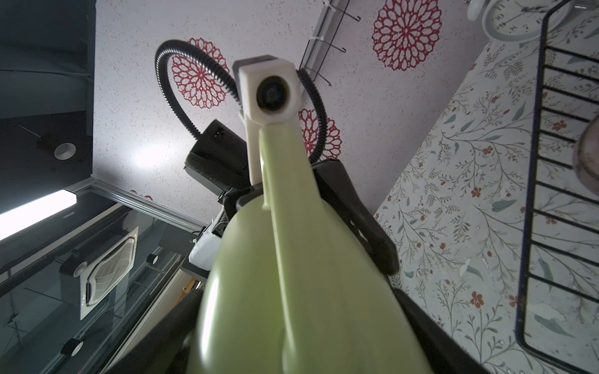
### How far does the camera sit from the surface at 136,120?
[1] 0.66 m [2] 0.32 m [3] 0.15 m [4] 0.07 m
1

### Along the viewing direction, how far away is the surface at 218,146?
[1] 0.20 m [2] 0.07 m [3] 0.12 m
1

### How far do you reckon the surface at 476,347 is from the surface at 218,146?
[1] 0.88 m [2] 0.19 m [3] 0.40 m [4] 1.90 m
3

